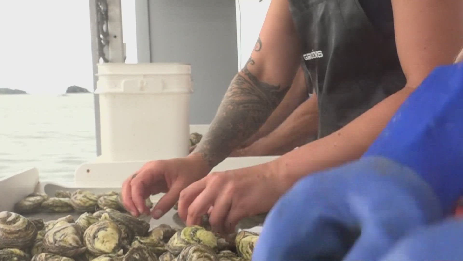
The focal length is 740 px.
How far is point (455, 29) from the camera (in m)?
1.47
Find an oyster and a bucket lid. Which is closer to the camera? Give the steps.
Oyster: at (191, 239), depth: about 146.8 cm
Bucket lid: at (144, 68), depth: about 226.3 cm
Depths: 146.8 < 226.3
Answer: oyster
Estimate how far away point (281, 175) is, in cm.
148.6
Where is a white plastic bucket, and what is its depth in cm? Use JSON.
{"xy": [144, 110], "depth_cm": 227.4}
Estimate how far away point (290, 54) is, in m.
2.14
